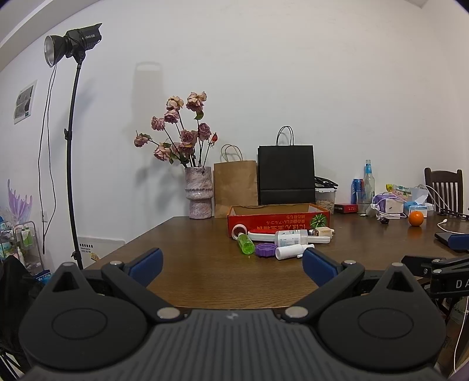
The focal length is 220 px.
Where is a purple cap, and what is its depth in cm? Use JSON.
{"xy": [263, 249], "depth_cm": 49.4}
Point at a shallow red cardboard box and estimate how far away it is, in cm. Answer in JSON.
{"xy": [292, 216], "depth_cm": 65.7}
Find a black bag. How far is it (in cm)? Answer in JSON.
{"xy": [285, 167], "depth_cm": 96.0}
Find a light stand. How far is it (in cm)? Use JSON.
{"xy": [77, 41], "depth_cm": 66.0}
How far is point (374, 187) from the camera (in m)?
0.989
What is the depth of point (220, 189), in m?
1.049
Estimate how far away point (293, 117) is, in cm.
104.4
